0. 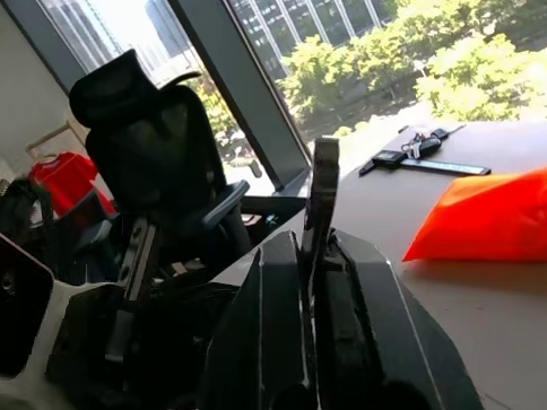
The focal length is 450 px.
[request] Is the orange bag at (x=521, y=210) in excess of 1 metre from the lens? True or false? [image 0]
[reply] False
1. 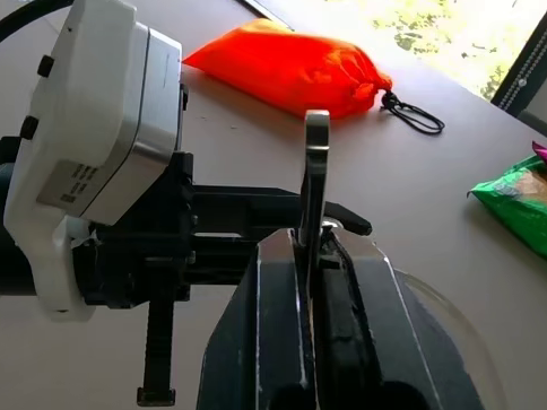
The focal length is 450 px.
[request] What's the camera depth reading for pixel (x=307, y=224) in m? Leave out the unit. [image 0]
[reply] 0.081
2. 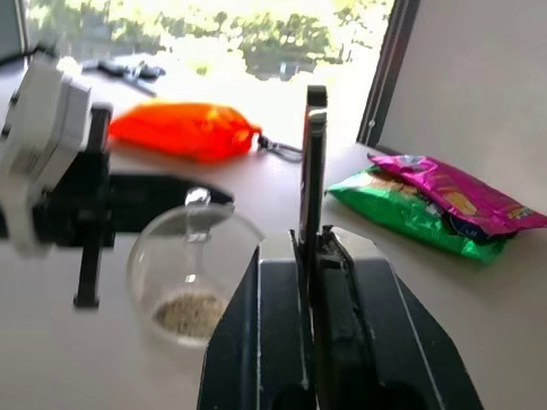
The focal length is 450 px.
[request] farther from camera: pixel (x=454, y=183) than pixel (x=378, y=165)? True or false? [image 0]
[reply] False
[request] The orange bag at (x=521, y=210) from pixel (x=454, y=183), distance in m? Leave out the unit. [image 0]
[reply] 0.115
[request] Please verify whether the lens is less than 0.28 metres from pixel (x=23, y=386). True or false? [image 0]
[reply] True
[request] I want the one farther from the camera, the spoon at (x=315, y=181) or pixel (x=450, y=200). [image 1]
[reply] pixel (x=450, y=200)
